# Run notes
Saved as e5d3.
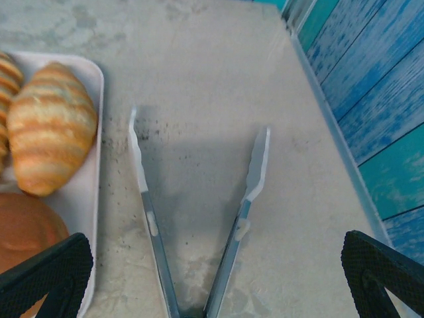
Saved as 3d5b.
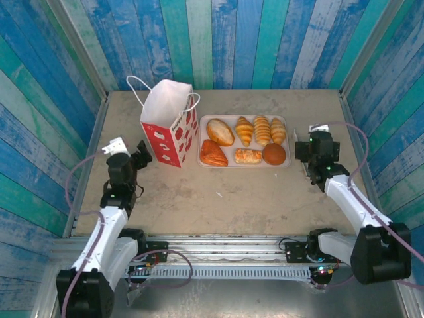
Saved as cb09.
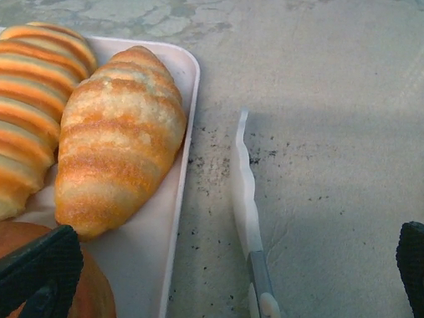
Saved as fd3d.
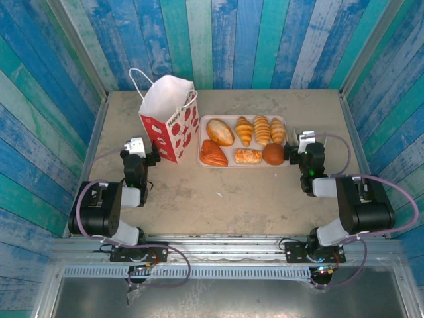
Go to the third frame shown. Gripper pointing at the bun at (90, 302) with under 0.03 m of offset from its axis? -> no
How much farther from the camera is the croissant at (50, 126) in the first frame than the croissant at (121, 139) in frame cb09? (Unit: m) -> 0.043
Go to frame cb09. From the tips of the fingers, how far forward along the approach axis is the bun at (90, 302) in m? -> 0.007
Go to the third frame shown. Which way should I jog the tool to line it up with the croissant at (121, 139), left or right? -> left
